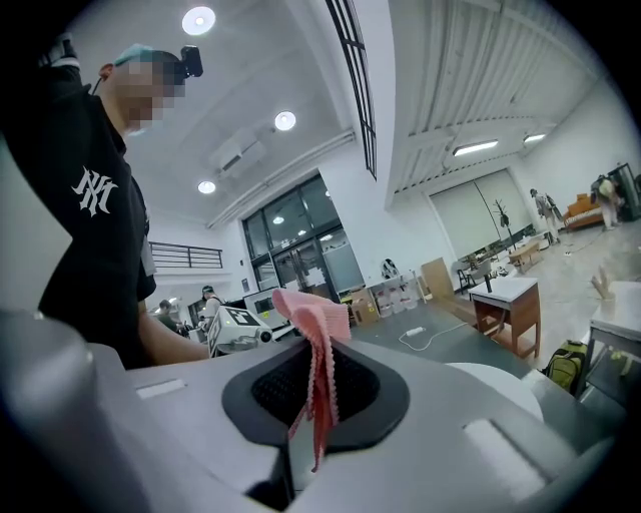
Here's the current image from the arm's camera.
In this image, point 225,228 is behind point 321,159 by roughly 1.19 metres.
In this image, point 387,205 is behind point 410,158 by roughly 1.32 metres.
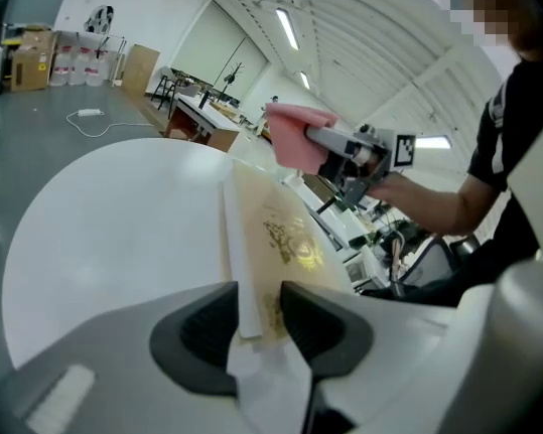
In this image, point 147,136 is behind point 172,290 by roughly 1.01 metres.
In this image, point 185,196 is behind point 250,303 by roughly 0.07 metres.
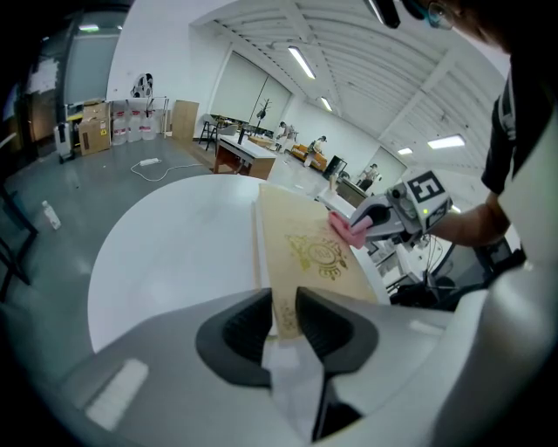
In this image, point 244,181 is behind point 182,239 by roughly 0.17 metres.
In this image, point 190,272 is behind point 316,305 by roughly 0.05 metres.
